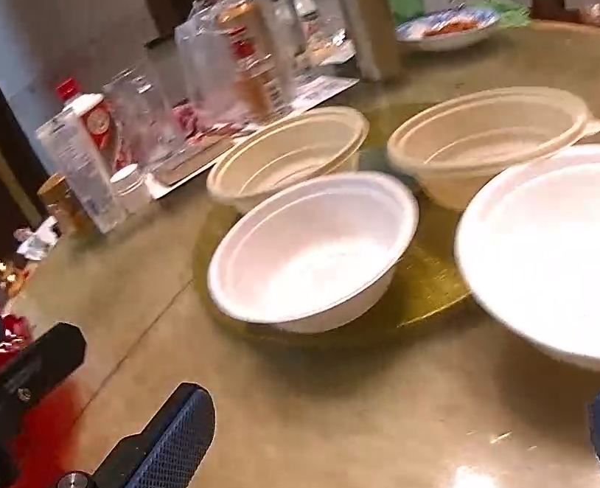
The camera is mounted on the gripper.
point 340,125 or point 552,6 nearer to camera Point 340,125 is in front.
Taking 40 cm as the threshold, is point 460,186 beyond it from the camera? No
between point 531,444 and point 59,205 which is further from camera That's point 59,205.
What is the Euclidean distance between point 59,205 and point 460,186? (Unit: centimeters) No need to be exact. About 50 cm apart.
Of point 587,189 and point 363,150, which is a longer way from the camera? Point 363,150 is deeper.
